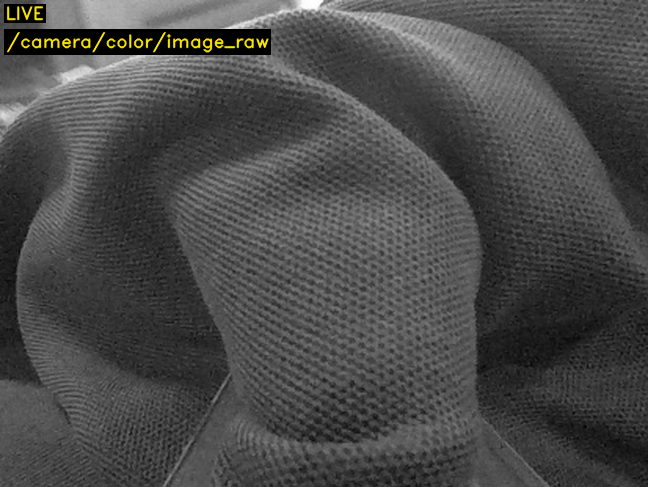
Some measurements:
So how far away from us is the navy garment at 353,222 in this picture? 6.4 centimeters
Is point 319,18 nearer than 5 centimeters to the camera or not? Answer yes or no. No
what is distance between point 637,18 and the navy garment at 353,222 4.9 centimeters
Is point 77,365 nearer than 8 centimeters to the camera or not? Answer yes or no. No
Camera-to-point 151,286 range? 9.0 centimeters
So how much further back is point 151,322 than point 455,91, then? 2.1 centimeters
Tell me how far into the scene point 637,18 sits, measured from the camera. 8.2 centimeters
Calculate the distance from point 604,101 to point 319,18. 3.8 centimeters
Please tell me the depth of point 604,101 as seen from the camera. 8.3 centimeters
